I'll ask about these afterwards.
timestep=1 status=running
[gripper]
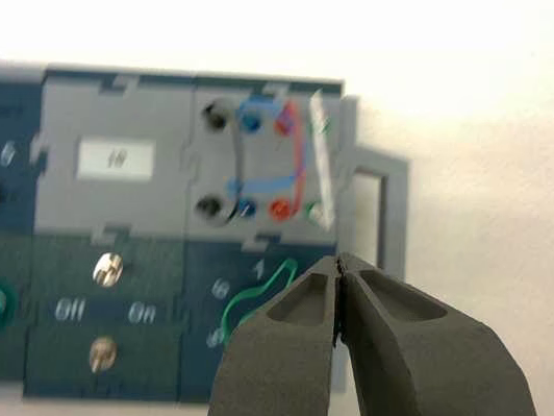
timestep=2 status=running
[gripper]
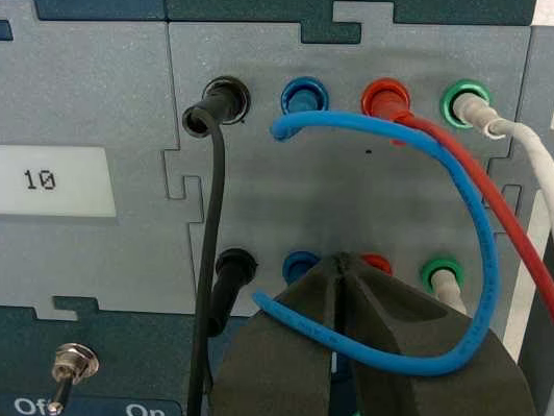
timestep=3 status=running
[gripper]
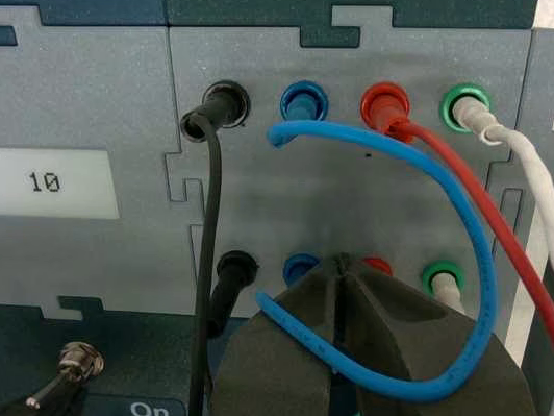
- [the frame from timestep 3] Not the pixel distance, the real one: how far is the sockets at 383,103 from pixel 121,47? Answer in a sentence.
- A string stretched from the sockets at 383,103 to pixel 121,47 would measure 7.5 centimeters.
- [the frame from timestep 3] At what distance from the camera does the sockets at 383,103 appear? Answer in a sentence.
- The sockets at 383,103 sits 11.7 centimeters from the camera.
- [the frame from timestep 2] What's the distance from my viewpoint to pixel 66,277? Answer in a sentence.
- The distance between the lens and pixel 66,277 is 16.2 centimeters.
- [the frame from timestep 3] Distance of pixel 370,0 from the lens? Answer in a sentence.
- The camera sees pixel 370,0 at a depth of 11.0 centimeters.
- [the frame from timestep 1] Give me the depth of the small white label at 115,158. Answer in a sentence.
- The camera is separated from the small white label at 115,158 by 30.4 centimeters.
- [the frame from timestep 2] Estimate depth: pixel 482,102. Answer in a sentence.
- From where the picture was taken, pixel 482,102 is about 10.9 centimeters away.
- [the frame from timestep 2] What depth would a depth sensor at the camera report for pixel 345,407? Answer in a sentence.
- The depth of pixel 345,407 is 15.4 centimeters.
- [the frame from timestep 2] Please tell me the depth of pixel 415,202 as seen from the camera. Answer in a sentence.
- Pixel 415,202 has a depth from the camera of 13.4 centimeters.
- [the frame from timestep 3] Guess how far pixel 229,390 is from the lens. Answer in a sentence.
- Pixel 229,390 sits 7.1 centimeters from the camera.
